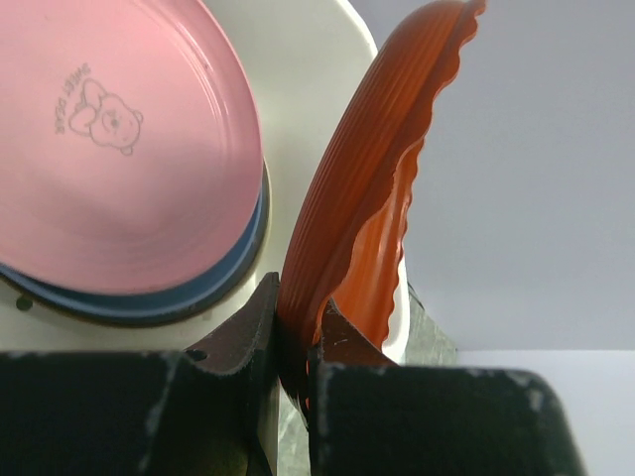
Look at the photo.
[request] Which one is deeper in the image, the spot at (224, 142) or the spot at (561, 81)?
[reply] the spot at (561, 81)
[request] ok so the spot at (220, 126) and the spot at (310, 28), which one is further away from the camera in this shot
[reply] the spot at (310, 28)
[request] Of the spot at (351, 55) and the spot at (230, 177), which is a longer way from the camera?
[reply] the spot at (351, 55)
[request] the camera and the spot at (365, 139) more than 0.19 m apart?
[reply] no
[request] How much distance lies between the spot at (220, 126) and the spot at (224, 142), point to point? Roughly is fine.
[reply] 0.01 m
